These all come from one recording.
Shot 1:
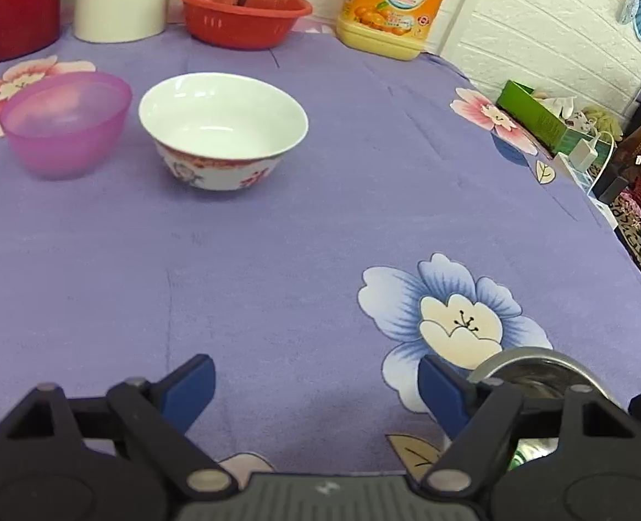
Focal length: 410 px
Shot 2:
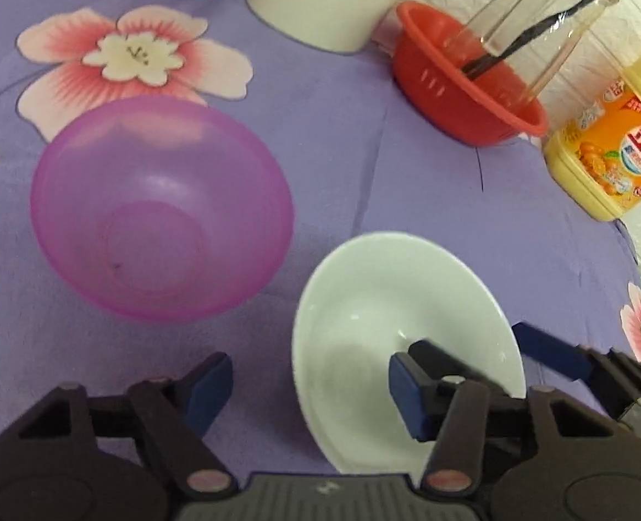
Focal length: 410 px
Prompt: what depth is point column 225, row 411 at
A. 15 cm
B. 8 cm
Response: A

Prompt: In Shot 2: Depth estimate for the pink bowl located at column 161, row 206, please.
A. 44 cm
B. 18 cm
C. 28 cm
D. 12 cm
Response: B

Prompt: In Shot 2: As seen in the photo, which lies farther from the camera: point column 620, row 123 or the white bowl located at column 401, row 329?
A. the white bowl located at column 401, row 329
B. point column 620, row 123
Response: B

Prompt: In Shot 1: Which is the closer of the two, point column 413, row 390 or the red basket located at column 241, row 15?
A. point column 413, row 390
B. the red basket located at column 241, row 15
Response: A

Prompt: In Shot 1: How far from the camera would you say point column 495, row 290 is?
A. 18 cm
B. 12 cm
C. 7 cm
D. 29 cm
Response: D

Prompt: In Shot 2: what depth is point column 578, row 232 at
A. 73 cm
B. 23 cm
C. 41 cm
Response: C

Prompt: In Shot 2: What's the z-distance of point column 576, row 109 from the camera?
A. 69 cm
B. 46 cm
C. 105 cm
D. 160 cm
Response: B

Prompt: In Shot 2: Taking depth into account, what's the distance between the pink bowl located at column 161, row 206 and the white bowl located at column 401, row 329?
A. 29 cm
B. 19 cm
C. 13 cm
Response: C

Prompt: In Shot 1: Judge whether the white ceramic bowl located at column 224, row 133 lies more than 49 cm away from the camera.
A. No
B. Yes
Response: A

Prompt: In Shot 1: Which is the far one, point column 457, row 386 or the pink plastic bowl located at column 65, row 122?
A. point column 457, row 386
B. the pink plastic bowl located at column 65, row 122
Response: B

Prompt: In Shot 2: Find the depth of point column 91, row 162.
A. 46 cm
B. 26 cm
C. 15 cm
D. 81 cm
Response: C

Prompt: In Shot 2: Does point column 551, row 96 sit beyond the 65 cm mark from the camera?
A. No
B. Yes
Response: A

